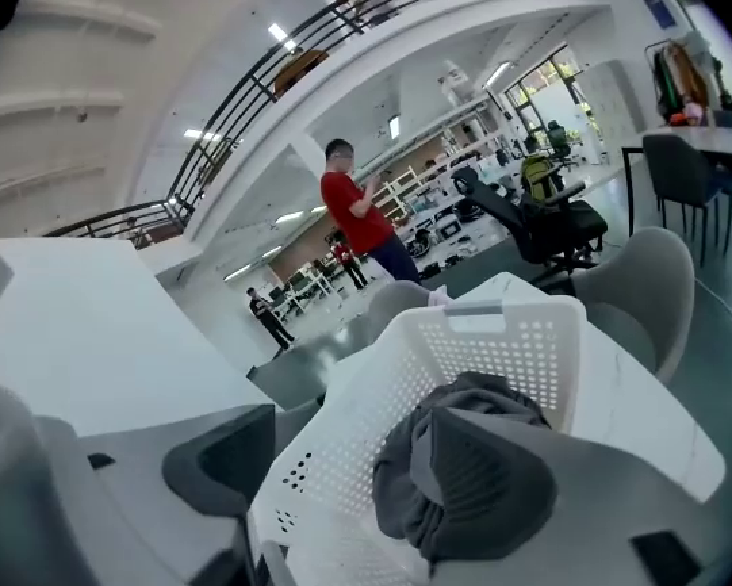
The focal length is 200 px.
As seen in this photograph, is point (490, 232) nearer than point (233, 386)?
No

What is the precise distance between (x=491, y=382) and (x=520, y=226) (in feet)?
4.455

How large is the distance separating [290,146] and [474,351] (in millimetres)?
2925

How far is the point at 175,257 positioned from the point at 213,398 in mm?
2962

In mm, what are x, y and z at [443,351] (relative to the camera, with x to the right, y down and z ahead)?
(135, 99, 336)

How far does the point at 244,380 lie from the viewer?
48.29 inches

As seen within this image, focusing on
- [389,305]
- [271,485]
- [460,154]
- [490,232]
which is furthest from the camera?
[490,232]

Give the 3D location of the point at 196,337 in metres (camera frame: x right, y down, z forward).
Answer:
(-1.126, 0.284, 1.083)

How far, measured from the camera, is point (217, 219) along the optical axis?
8.768 ft

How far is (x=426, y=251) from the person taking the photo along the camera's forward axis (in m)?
2.474

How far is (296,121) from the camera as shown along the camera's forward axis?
195.9 cm

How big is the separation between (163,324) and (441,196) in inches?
111.80

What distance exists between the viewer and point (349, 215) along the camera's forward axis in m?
1.481

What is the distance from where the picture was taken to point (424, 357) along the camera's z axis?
0.364m

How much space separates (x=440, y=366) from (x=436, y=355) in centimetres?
3.0

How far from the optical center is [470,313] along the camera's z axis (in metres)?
0.259

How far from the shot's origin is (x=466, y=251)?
2.769 m

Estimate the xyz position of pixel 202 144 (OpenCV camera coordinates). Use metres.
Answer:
(-2.502, -2.422, 2.260)

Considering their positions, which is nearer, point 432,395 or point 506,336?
point 506,336

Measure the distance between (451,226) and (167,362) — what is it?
292.8cm

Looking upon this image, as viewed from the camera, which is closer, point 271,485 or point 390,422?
point 271,485

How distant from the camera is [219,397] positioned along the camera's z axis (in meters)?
0.994

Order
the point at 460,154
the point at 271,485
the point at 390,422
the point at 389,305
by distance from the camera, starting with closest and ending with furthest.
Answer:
the point at 271,485 → the point at 390,422 → the point at 389,305 → the point at 460,154
